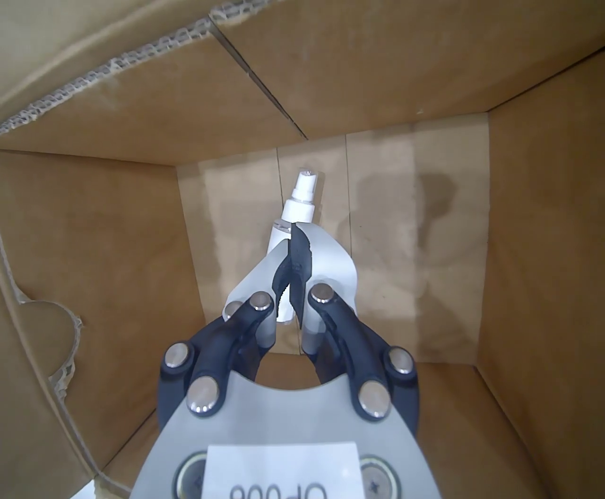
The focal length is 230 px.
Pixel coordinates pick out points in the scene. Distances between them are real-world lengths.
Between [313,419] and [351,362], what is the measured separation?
0.020 m

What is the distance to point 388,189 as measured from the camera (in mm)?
265

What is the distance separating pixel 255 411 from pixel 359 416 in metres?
0.028

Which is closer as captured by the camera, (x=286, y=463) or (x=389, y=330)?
(x=286, y=463)

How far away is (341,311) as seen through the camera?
8.4cm

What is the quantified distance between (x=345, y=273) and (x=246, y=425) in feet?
0.218

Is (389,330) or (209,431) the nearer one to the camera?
(209,431)

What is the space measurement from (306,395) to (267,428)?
1.3 centimetres

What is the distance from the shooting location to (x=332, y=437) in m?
0.057

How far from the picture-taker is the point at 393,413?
0.199 ft

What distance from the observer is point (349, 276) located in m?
0.102

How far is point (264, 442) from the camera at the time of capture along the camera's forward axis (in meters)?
0.056

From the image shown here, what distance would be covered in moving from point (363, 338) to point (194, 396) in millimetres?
53

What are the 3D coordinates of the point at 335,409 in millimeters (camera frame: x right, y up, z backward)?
(12, -46, -61)

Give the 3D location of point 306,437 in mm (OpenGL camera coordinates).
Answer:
(4, -50, -57)

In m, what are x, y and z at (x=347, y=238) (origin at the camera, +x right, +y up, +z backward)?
(0.071, 0.007, -0.288)

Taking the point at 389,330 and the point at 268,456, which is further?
the point at 389,330

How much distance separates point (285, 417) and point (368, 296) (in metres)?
0.256

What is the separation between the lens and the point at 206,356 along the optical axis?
7.0cm

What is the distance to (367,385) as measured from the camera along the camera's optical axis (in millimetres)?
63

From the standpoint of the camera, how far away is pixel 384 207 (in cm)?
27.0
